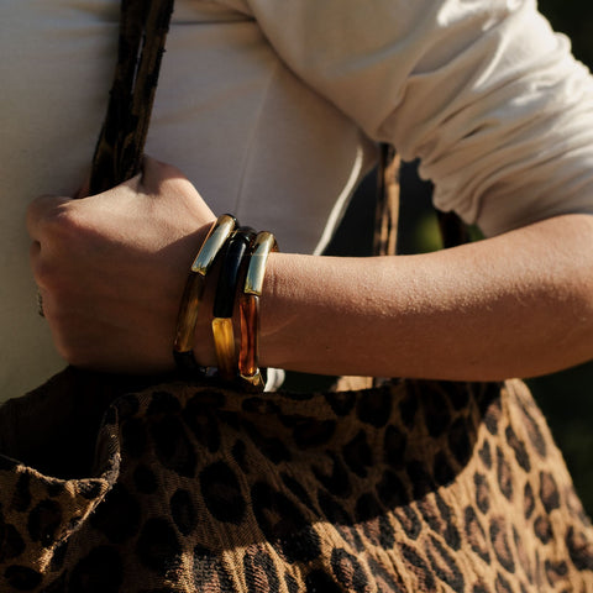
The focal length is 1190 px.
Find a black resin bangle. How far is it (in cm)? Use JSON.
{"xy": [198, 293], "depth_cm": 49.7}
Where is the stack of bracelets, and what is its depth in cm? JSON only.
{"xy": [231, 271], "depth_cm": 49.9}
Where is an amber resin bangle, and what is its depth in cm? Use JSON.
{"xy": [253, 311], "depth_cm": 49.9}
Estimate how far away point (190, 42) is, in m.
0.557
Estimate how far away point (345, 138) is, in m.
0.606
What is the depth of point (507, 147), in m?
0.553
